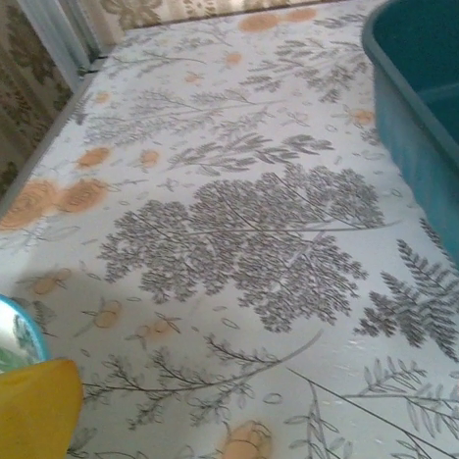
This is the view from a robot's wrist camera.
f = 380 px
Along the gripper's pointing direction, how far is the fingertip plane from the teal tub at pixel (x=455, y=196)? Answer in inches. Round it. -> 2 inches
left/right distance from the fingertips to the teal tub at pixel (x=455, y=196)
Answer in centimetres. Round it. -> right 7 centimetres
